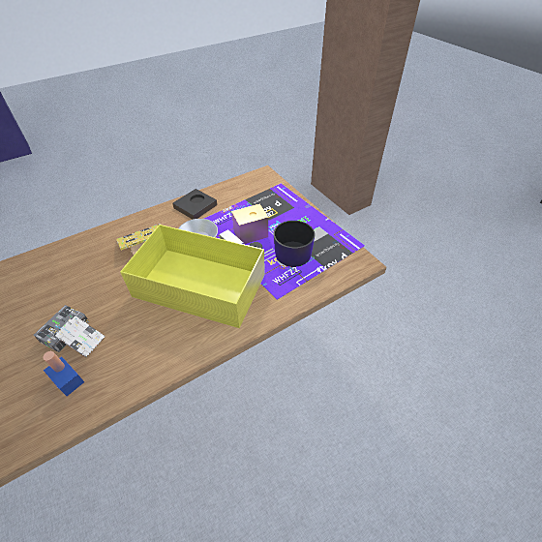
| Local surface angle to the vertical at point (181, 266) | 90° |
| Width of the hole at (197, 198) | 5 cm |
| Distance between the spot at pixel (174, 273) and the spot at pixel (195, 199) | 31 cm |
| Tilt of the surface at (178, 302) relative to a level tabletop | 90° |
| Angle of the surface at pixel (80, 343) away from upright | 64° |
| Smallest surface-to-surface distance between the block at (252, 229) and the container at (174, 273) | 8 cm |
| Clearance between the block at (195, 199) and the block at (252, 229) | 13 cm |
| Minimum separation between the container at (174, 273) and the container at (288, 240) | 5 cm |
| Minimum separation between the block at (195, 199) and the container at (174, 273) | 14 cm |
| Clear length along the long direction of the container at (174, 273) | 28 cm |
